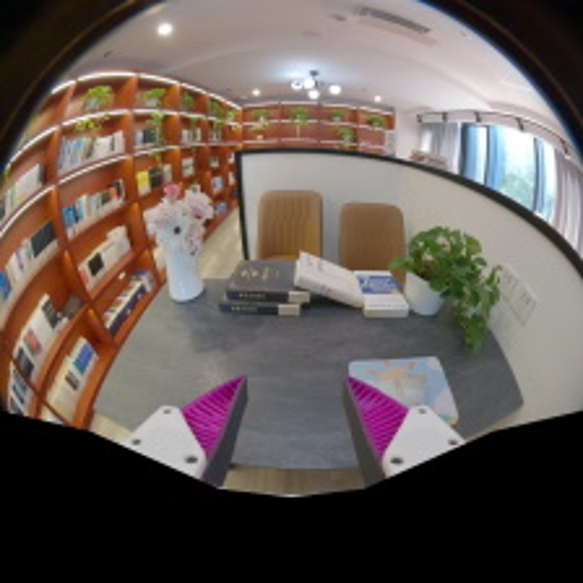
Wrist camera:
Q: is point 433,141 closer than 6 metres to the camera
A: Yes.
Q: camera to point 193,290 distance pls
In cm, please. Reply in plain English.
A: Point 193,290 has a depth from the camera of 69.1 centimetres.
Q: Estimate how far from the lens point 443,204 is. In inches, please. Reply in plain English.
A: The camera sees point 443,204 at a depth of 33.7 inches.
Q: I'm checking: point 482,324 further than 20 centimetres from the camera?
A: Yes.
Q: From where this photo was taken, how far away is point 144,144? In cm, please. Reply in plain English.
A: In this image, the depth of point 144,144 is roughly 141.6 centimetres.
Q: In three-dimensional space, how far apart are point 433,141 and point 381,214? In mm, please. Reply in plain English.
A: Point 381,214 lies at a distance from point 433,141 of about 3655 millimetres.
